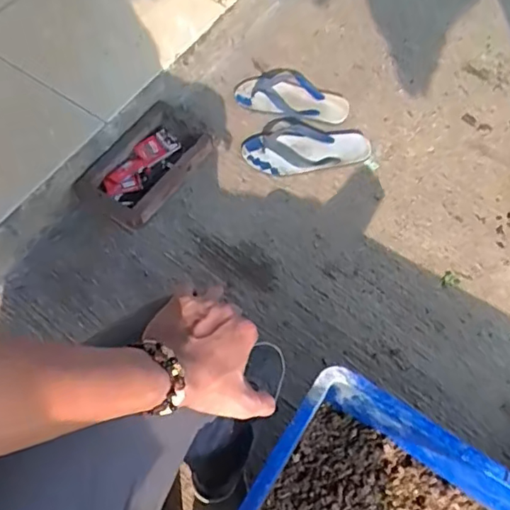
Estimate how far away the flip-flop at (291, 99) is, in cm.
124.9
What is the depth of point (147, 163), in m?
1.101
